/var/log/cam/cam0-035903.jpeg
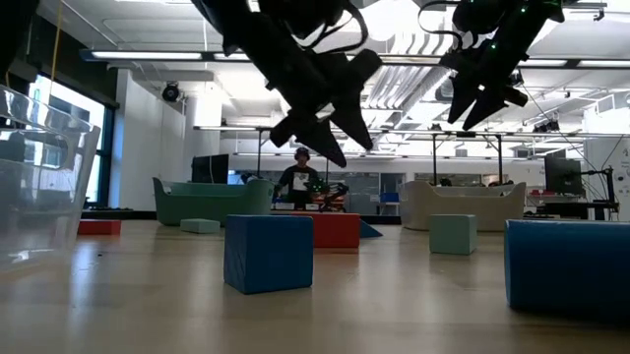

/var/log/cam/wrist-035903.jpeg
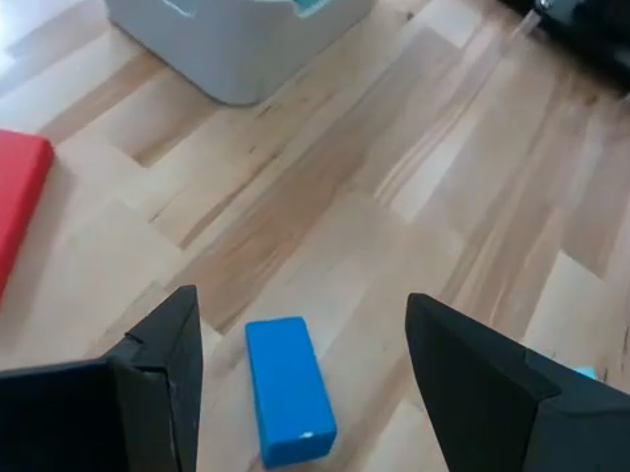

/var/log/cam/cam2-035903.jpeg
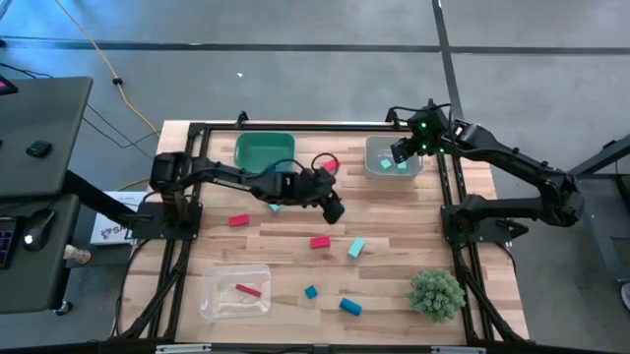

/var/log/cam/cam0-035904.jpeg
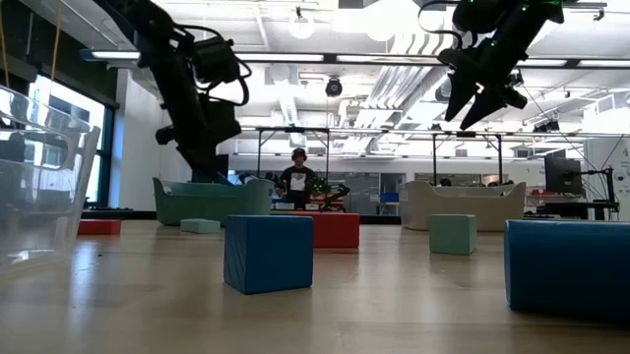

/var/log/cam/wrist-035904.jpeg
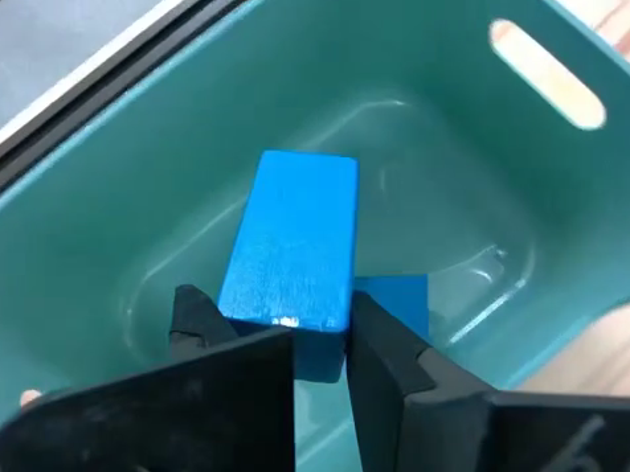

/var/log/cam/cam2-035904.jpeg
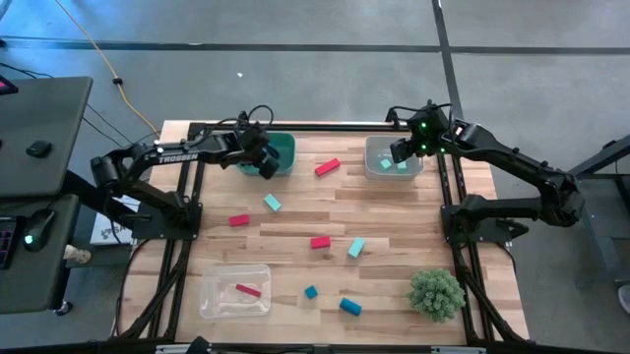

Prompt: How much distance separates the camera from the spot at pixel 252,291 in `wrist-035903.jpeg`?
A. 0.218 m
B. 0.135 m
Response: A

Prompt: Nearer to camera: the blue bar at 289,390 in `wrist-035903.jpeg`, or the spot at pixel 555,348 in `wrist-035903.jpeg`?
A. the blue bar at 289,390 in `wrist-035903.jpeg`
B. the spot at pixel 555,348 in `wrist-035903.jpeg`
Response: A

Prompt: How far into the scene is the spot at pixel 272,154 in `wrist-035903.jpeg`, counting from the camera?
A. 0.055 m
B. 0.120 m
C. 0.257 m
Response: C

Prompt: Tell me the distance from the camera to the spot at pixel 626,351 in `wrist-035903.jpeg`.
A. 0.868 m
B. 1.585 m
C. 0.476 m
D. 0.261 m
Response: D

